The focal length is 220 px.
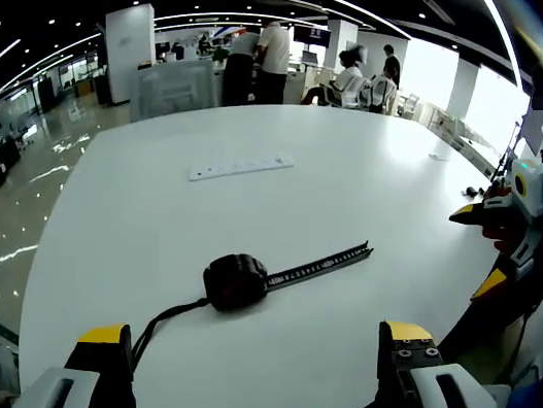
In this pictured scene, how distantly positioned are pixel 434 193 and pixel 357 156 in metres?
0.32

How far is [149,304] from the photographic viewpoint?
0.28 metres

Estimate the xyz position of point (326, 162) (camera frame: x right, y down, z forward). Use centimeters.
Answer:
(16.6, -12.8, 64.4)

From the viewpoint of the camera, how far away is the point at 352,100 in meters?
2.84

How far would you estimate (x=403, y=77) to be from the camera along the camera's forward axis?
3.66m

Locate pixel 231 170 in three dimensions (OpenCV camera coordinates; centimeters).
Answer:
(-10.4, -8.8, 56.0)

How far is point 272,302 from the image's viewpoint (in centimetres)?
30.9

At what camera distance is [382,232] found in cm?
44.5

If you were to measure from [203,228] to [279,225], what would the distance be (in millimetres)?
150

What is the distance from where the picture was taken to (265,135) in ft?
2.44

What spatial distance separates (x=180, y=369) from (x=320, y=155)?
65.8cm

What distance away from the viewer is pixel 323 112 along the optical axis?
3.434ft

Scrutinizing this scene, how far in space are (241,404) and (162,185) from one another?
487mm

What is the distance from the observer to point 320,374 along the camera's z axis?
0.23m

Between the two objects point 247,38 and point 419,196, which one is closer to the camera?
point 419,196

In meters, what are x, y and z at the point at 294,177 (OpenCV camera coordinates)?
(0.058, -0.068, 0.562)

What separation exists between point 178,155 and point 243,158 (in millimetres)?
199

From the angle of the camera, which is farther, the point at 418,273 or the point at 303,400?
the point at 418,273

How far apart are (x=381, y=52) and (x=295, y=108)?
424.6 centimetres

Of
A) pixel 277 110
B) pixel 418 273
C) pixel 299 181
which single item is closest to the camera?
pixel 418 273

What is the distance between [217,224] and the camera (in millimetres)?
418

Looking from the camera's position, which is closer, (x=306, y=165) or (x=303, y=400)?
(x=303, y=400)

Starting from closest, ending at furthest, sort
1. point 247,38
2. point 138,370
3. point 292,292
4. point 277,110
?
point 138,370 → point 292,292 → point 277,110 → point 247,38
